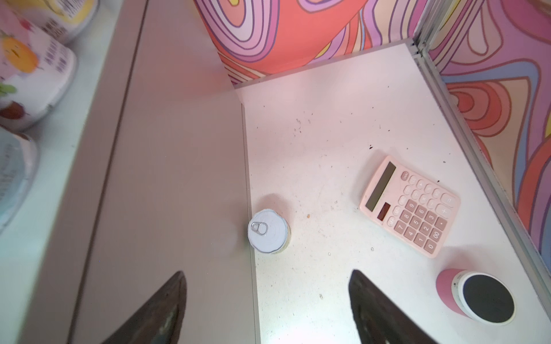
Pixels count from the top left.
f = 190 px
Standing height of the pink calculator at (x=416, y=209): 0.040 m
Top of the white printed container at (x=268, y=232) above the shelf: 0.061 m
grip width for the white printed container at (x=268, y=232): 0.080 m
